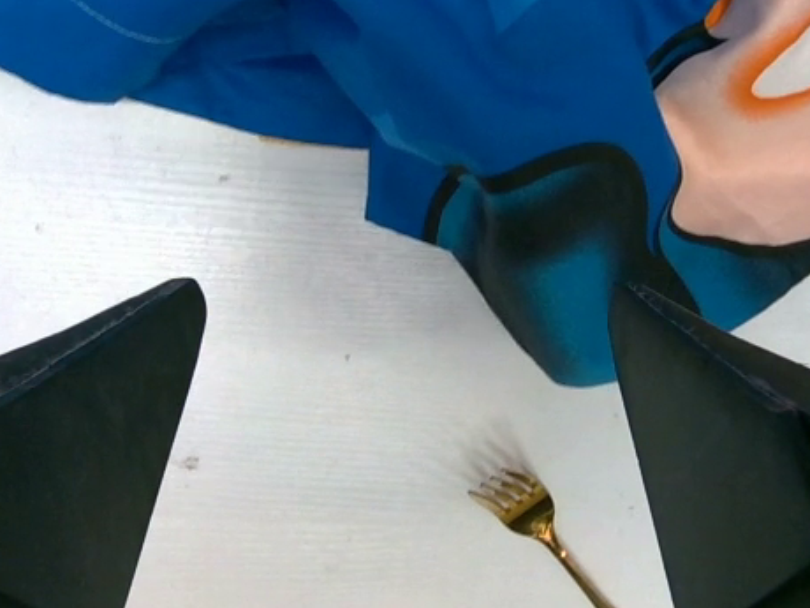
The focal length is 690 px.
Q: When the gripper slides sideways to push the slim gold metal fork located at (536, 515), which side of the gripper trails, left or right, from the camera's view? Format: JSON
A: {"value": "left"}
Q: Trimming one side off the image so that the slim gold metal fork located at (536, 515) is cut out, which side goes, the right or left? Format: JSON
A: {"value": "right"}
